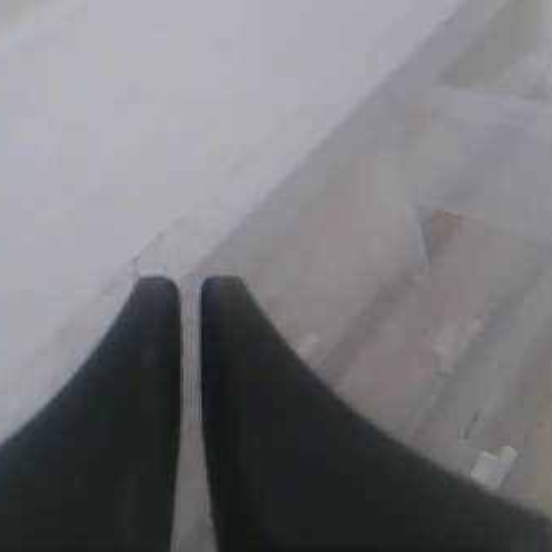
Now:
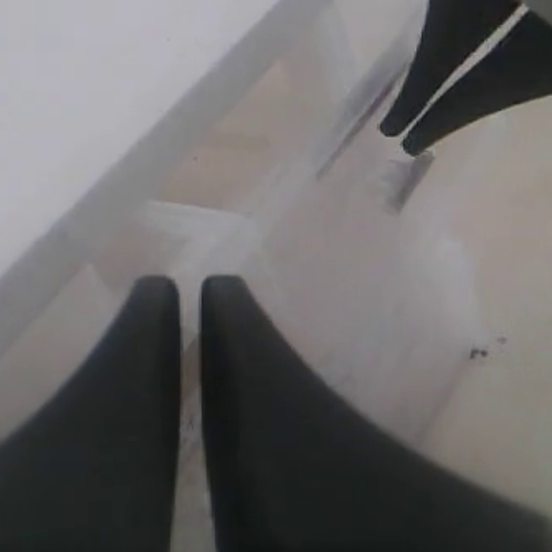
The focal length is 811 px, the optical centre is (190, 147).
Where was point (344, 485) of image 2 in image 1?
on the gripper
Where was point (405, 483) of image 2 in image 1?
on the gripper
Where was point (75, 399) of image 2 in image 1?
on the gripper
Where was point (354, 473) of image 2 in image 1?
on the gripper
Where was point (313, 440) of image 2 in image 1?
on the gripper
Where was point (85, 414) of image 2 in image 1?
on the gripper
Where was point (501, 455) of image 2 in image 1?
out of view
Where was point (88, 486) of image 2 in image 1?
on the gripper
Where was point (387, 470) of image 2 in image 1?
on the gripper
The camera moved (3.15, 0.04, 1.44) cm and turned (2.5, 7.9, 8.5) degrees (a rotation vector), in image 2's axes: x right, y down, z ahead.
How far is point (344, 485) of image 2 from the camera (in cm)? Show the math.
Same point in image 1: it moves with the camera, so can't triangulate
Depth ≈ 6.5 cm
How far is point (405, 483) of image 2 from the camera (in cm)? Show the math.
Same point in image 1: it moves with the camera, so can't triangulate
Depth ≈ 6.4 cm
